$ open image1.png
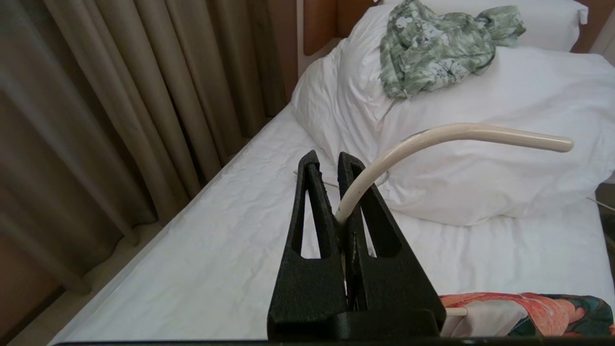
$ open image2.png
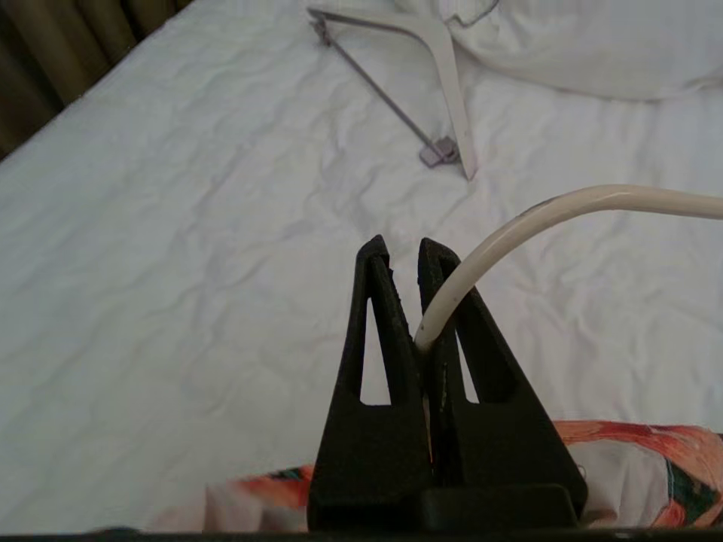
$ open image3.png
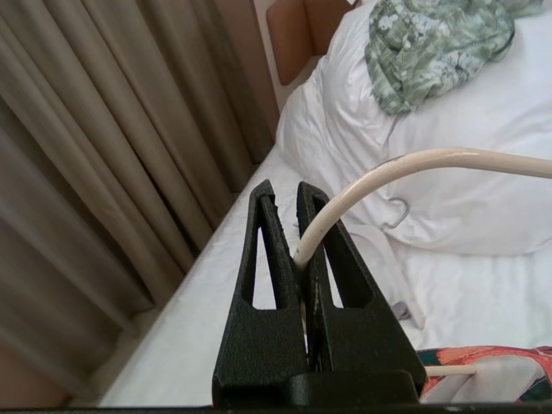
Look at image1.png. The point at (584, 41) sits 1.29m from the camera.
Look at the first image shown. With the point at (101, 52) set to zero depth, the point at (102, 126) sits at 0.25m.
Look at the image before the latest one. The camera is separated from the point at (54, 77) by 1.35m.
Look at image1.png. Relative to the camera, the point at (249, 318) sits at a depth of 0.76m.
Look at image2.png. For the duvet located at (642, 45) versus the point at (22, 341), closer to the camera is the point at (22, 341).
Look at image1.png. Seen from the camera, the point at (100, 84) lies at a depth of 1.31m.
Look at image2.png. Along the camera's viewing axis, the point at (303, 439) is 0.48m out.
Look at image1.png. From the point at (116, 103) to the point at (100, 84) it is 0.09m.
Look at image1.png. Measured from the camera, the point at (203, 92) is 1.71m away.
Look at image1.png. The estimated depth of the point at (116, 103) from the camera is 1.35m.
